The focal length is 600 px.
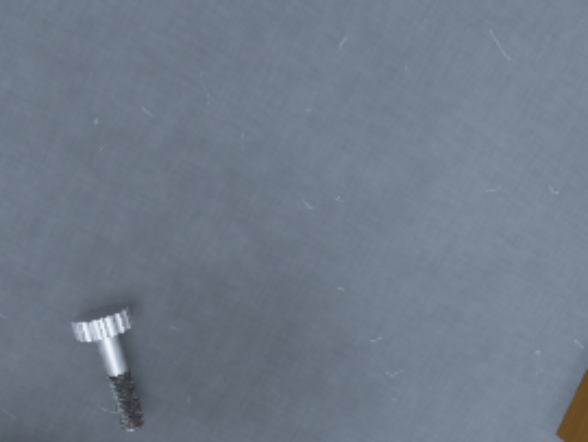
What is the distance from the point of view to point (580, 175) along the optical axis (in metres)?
0.218

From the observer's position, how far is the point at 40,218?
0.200m

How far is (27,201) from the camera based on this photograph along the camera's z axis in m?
0.199

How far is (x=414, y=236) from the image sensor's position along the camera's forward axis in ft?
0.704

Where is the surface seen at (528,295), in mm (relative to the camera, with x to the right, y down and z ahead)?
(87, 28, 222)

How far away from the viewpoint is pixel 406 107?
209mm

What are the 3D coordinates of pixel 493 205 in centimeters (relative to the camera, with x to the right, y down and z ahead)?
(7.1, -0.5, 21.6)

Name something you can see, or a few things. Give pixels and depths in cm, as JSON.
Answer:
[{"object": "bolt", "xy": [107, 336], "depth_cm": 18.9}]

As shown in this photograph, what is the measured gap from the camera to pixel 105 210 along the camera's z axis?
20.2 cm

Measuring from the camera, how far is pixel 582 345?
0.746 ft

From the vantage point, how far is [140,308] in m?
0.208
